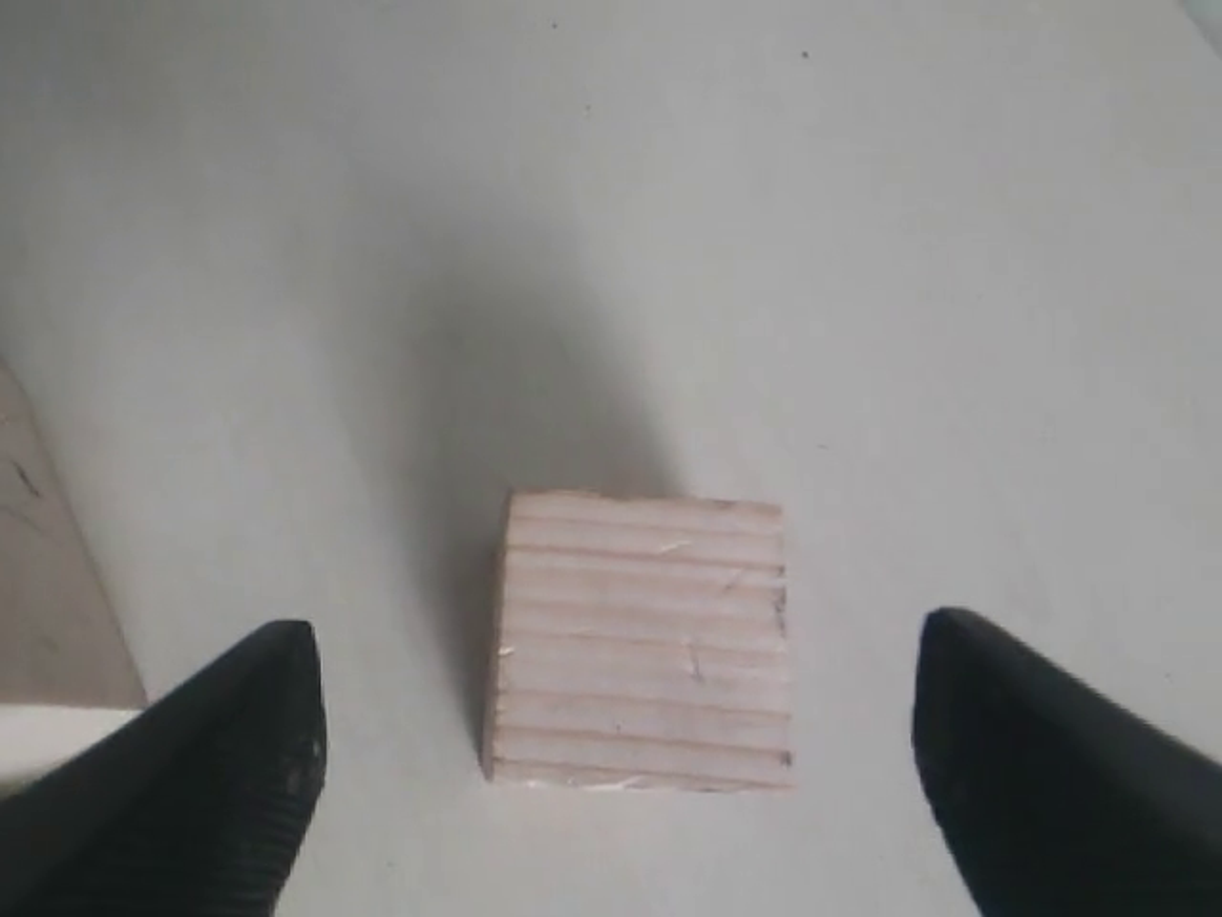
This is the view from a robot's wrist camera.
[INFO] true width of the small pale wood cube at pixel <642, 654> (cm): 5.0
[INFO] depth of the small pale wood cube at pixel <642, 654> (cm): 15.9
